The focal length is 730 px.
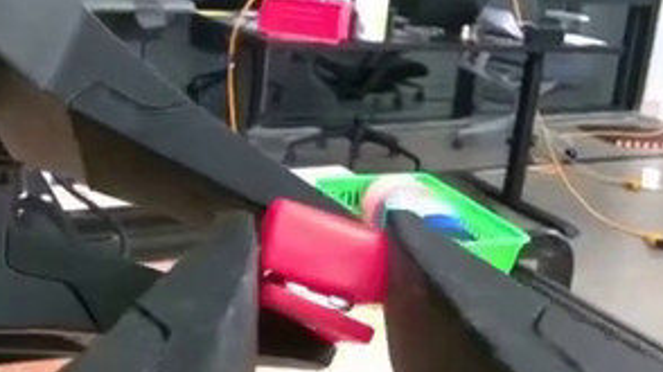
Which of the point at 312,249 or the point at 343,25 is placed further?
the point at 343,25

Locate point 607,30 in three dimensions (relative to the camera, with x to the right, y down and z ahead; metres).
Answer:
(1.842, -1.056, 5.027)

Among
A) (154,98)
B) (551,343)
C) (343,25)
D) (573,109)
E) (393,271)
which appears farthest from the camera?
(573,109)

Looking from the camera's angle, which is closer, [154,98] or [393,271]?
[393,271]

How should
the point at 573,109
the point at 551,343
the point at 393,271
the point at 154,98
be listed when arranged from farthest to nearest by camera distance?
the point at 573,109 > the point at 154,98 > the point at 393,271 > the point at 551,343

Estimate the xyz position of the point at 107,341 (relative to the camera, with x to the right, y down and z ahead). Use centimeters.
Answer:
(-2.1, 1.4, 6.7)

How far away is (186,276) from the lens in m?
0.083

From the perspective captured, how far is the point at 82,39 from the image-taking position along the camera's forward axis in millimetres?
119

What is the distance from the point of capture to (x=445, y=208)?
2.003 ft

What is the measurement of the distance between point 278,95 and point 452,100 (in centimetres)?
136.0

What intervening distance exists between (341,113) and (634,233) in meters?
1.505

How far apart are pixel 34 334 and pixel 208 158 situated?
39mm

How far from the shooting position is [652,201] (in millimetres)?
3713

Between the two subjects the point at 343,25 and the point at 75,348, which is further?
the point at 343,25

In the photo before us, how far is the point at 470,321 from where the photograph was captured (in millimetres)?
74

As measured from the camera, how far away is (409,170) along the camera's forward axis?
12.583ft

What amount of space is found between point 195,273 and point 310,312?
1.02 inches

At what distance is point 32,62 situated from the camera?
117mm

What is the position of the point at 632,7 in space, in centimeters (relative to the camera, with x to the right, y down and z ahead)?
(202.9, -121.9, 507.4)

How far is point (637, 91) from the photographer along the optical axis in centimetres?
522.4

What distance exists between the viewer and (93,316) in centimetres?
10.7

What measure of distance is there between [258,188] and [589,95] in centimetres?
535.1

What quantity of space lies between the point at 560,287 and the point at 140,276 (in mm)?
511
